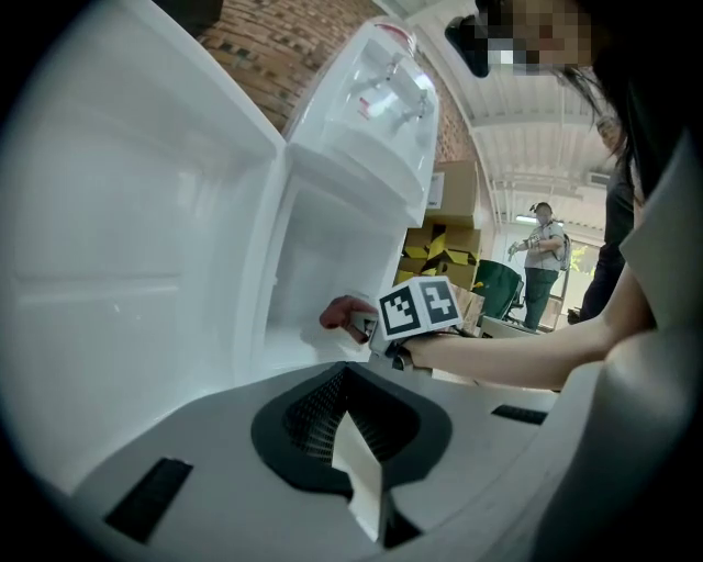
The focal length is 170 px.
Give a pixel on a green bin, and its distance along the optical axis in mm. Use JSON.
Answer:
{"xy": [501, 287], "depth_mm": 1434}

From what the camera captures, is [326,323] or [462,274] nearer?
[326,323]

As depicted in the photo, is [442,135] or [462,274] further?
[442,135]

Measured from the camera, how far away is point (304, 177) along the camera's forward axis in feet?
0.63

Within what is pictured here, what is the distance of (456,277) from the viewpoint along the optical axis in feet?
1.82

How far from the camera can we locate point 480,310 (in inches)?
29.49

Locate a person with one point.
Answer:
(543,258)

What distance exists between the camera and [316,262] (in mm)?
424

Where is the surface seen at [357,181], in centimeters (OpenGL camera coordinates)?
(0.6, 13.9, -21.3)

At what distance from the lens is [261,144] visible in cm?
12.1

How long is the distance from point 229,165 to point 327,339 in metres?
0.40

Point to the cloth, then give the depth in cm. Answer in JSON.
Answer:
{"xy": [342, 314], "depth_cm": 31.3}

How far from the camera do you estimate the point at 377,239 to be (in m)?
0.37

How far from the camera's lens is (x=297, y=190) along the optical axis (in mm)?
196

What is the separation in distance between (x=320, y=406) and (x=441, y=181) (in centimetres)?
68.1

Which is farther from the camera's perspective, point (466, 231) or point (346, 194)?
point (466, 231)

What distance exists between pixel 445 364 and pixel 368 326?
127 millimetres

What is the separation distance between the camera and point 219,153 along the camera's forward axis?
0.10 meters

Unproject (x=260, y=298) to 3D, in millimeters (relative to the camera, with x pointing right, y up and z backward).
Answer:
(-116, -23, -192)

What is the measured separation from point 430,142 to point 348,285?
407 millimetres
